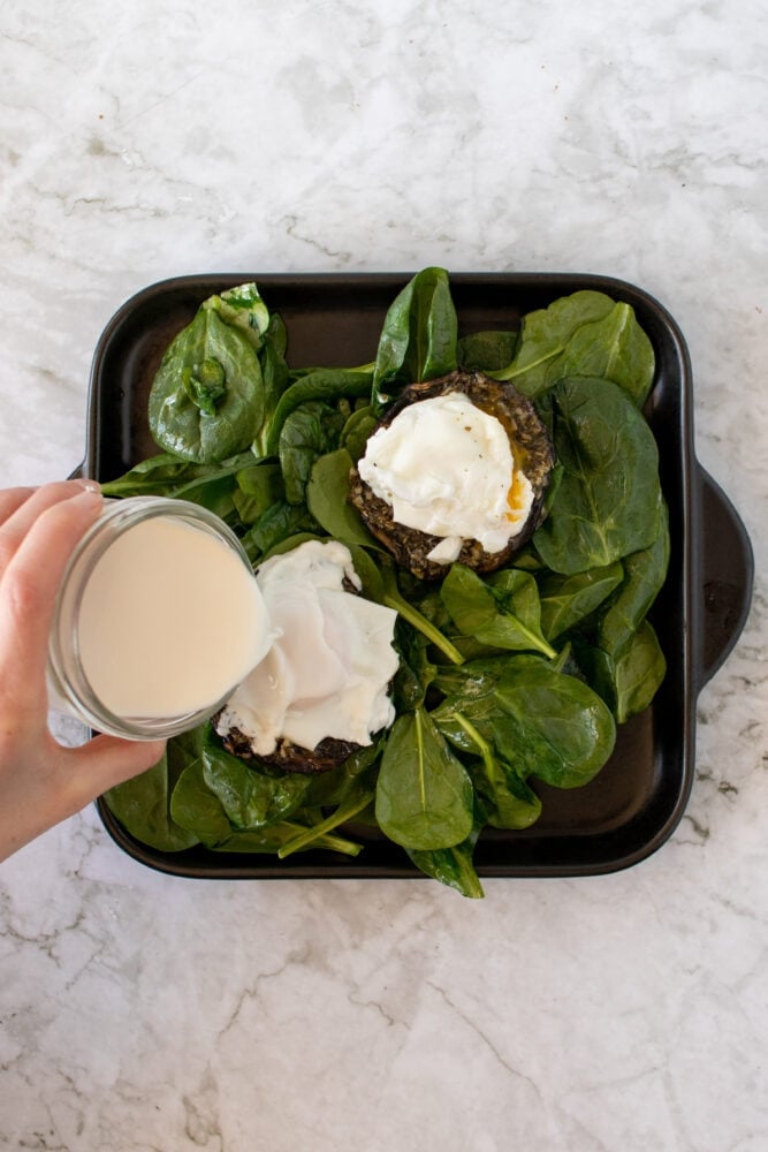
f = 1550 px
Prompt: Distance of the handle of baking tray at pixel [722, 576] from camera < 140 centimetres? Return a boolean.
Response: true

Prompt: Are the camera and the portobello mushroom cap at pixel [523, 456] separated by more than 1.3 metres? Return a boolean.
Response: false

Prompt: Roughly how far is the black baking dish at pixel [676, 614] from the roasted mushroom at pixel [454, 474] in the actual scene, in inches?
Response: 4.4 inches

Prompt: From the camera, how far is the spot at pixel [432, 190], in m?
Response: 0.685 metres

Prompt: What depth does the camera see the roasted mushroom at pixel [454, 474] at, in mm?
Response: 597 millimetres

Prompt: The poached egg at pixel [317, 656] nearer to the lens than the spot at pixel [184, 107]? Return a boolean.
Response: true

